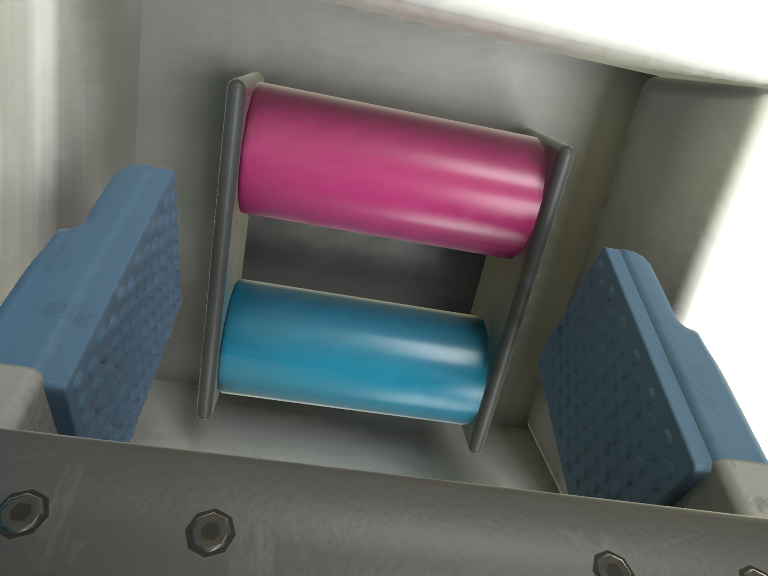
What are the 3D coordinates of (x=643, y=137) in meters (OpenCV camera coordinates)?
(0.069, -0.040, 0.156)

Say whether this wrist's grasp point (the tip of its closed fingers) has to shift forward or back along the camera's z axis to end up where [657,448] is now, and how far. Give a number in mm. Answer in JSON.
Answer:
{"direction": "back", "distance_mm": 35}

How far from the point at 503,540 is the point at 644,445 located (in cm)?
4.7

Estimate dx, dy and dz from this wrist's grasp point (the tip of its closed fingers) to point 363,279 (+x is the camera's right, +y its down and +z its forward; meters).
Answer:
(-0.006, 0.000, 0.046)

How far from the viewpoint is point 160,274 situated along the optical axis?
4.41 inches

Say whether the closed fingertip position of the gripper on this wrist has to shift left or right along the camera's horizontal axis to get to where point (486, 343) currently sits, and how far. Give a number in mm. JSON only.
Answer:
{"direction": "right", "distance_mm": 29}

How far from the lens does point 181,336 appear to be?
181 mm

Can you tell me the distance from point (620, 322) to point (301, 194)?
7.4 cm

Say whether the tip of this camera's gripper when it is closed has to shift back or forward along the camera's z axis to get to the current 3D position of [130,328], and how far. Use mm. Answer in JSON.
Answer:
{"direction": "back", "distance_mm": 34}

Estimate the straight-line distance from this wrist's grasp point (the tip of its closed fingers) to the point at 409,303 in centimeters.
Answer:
5.1

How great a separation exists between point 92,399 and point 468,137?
0.319ft

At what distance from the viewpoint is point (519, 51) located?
0.156m

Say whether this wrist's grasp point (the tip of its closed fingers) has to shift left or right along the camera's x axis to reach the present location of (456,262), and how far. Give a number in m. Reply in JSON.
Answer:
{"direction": "right", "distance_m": 0.022}

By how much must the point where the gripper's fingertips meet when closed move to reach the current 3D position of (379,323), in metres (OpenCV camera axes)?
(-0.001, 0.012, 0.026)

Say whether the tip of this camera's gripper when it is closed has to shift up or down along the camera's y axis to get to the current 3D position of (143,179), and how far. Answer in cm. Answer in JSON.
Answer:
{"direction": "up", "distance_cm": 1.7}

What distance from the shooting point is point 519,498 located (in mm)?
69

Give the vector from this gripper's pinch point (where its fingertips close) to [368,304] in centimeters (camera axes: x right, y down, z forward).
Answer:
(-0.4, 0.7, 3.1)

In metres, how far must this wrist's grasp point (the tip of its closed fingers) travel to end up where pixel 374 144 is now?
0.030

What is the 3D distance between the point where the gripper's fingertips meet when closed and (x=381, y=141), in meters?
0.031

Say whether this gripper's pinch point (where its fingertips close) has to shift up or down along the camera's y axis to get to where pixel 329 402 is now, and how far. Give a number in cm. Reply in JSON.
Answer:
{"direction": "down", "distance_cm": 3.3}
